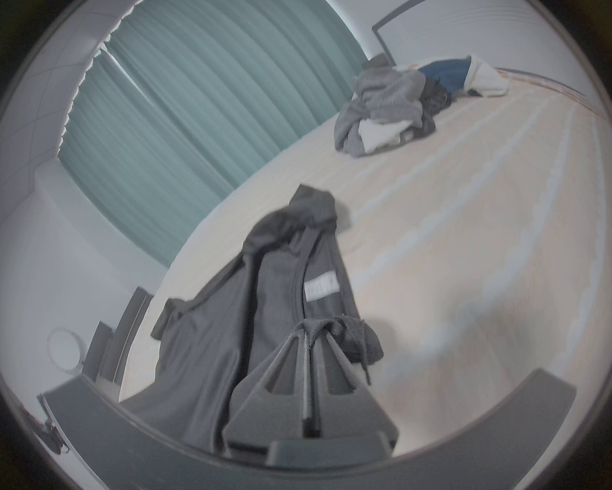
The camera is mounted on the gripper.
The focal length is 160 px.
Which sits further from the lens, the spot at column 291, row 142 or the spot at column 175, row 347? The spot at column 291, row 142.
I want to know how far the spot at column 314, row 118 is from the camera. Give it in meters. 1.177 meters.
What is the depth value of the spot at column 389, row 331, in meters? 0.099 meters.
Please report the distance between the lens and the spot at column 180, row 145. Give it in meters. 1.125 meters.
